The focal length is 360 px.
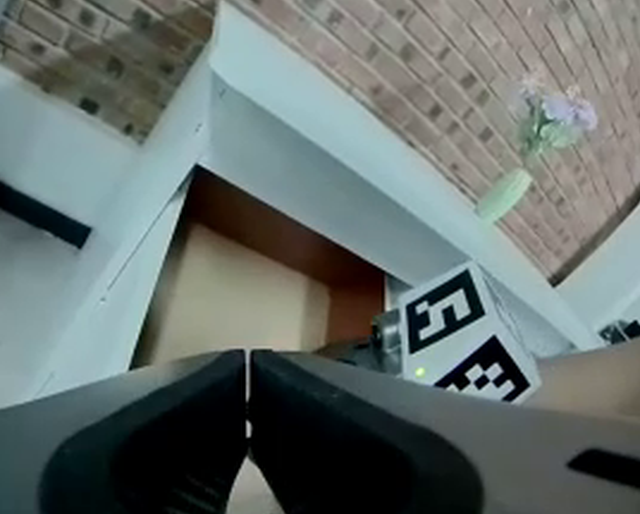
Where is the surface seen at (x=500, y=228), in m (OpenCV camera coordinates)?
(0.693, -0.090, 1.361)

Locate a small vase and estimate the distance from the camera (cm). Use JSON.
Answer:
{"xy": [507, 199], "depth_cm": 74.7}

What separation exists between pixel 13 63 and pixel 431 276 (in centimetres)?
94.5

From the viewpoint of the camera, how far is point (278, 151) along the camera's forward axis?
26.1 cm

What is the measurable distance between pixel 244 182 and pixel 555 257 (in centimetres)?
178.6

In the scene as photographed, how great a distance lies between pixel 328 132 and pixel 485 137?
101.2 cm

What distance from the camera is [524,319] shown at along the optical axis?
0.443 meters

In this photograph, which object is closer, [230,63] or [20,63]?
[230,63]

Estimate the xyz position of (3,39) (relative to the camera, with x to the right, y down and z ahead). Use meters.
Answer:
(-0.701, -0.465, 0.509)

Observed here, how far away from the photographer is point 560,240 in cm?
155.2

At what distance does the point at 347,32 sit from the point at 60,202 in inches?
33.99

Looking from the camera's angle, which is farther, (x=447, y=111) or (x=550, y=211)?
(x=550, y=211)

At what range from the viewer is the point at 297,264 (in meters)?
0.506

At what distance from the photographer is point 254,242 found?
46.1cm

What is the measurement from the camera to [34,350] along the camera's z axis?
0.644 m

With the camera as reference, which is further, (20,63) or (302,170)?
(20,63)

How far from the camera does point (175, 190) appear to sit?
0.282m

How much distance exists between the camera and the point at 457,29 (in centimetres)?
79.5
